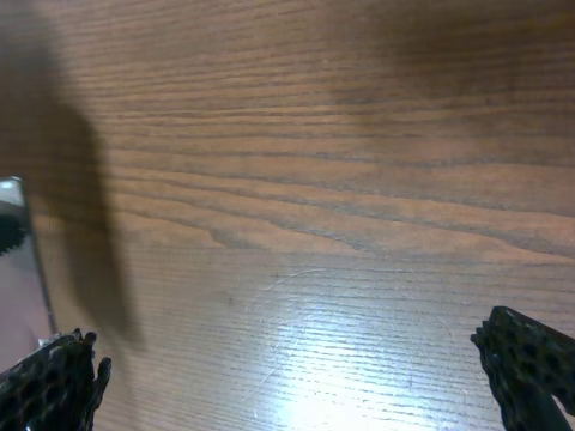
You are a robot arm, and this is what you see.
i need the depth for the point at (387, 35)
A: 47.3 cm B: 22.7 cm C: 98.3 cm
B: 22.7 cm
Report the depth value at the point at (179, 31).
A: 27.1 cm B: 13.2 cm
A: 27.1 cm
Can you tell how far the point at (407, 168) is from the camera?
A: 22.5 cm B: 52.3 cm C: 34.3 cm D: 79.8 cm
A: 22.5 cm
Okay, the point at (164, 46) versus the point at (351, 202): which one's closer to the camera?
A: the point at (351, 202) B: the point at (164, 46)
A: the point at (351, 202)
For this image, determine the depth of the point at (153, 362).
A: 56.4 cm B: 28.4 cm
B: 28.4 cm
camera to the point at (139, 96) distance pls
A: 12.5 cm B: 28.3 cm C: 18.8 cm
B: 28.3 cm
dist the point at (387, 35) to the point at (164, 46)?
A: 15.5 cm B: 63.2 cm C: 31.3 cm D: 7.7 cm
A: 15.5 cm
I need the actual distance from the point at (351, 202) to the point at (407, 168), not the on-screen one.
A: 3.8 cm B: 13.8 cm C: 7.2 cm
A: 3.8 cm
